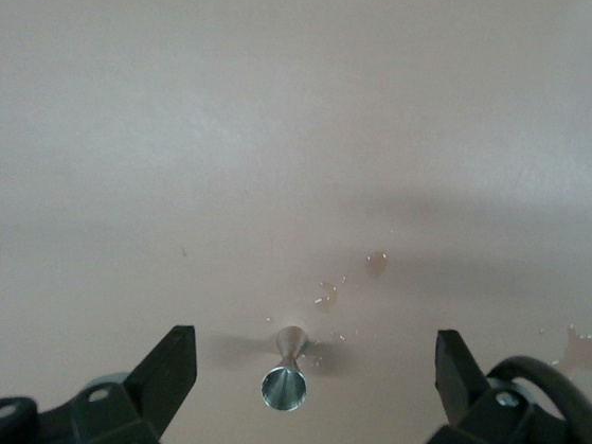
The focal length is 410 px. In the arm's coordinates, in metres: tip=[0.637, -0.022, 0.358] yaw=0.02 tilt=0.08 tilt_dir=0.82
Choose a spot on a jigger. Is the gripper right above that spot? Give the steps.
Jigger: at (283, 386)
Spot straight below the gripper: (318, 234)
Offset right in the picture ≈ -0.041 m
Offset up in the picture ≈ -0.147 m
Picture right, in the arm's axes = (cos(yaw), sin(yaw)) = (cos(0.02), sin(0.02)) = (1.000, 0.020)
Picture up, in the arm's axes = (-sin(yaw), cos(yaw)) = (-0.020, 1.000)
Move = offset right × picture right + offset up × picture up = -0.041 × (1.000, 0.020) + (-0.147) × (-0.020, 1.000) = (-0.038, -0.148) m
Goal = tip + move = (0.637, -0.022) + (-0.038, -0.148) = (0.599, -0.170) m
Length of the move = √((-0.038)² + (-0.148)²) = 0.153 m
Lined up (within 0.02 m)? 0.153 ≥ 0.02, so no
